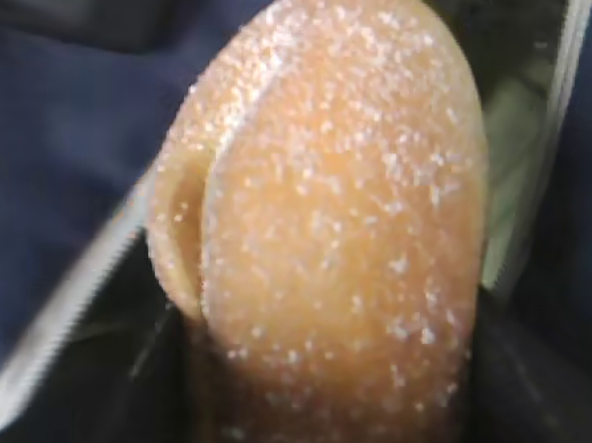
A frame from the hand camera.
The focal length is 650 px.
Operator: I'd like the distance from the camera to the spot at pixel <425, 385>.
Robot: 8.9cm
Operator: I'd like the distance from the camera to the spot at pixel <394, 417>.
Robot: 8.9cm
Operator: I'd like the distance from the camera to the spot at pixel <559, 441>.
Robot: 7.1cm
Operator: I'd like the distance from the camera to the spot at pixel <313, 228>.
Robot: 8.8cm
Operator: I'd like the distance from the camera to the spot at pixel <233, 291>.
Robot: 9.2cm
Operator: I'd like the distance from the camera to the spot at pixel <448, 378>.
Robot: 9.1cm
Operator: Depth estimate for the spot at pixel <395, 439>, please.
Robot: 9.0cm
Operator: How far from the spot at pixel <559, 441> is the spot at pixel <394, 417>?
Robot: 2.4cm
